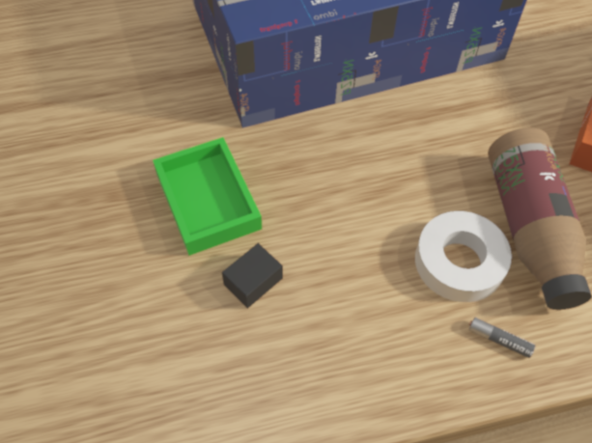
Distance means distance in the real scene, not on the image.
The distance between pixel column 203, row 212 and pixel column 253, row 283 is 8 cm.
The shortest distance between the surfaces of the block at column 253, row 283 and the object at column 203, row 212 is 2 cm.
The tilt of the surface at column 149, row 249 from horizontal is 0°.
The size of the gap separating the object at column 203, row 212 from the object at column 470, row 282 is 12 cm.
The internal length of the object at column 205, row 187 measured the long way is 7 cm.
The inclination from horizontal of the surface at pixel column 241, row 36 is 2°.
